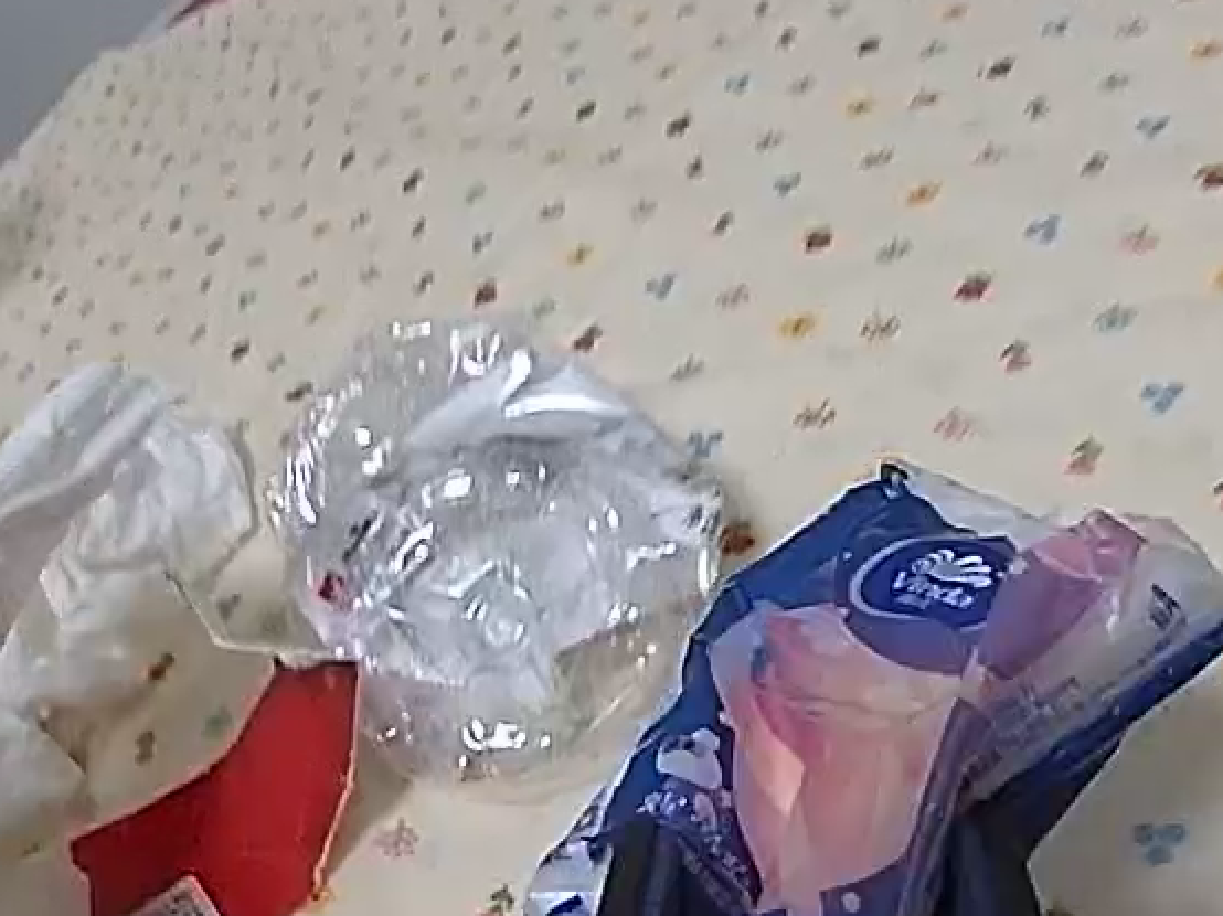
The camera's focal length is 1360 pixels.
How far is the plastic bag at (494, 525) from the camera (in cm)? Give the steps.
Physical span ≈ 6.8 cm
Opposite edges: (363, 689), (607, 387)
Span in pixels = √((607 − 363)² + (689 − 387)²) = 388 px
Depth = focal length × physical span / span in pixels = 1360 × 6.8 / 388 = 23.8 cm
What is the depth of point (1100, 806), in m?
0.187
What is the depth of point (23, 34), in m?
1.225
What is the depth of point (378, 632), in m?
0.224
